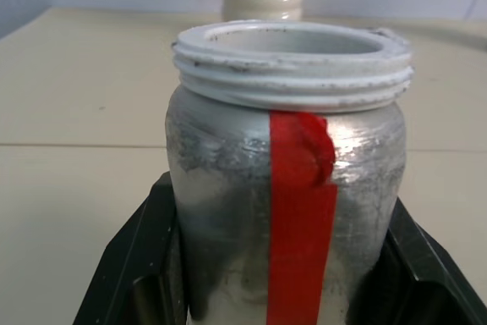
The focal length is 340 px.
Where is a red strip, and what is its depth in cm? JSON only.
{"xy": [303, 195], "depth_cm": 5.5}
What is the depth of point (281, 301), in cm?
6.1
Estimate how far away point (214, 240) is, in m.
0.060
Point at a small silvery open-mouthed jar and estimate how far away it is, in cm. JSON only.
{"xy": [243, 3], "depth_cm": 41.0}
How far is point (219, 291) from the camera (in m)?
0.064
